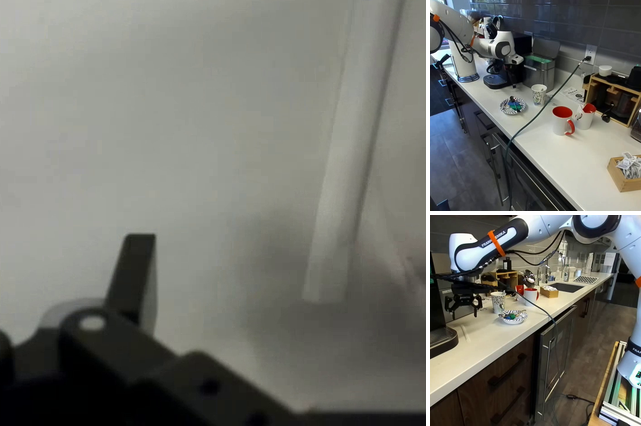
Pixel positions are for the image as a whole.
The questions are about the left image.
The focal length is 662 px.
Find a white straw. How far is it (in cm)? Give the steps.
Position in the image: (366, 83)
Edge pixels: (339, 78), (386, 87)
Apparent size = √((386 - 339)² + (87 - 78)²) = 48 px
Real size ≈ 1.4 cm
Depth = focal length · real size / apparent size = 662 · 1.4 / 48 = 19.3 cm
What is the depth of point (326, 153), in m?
0.198
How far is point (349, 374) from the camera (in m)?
0.236
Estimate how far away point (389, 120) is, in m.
0.195
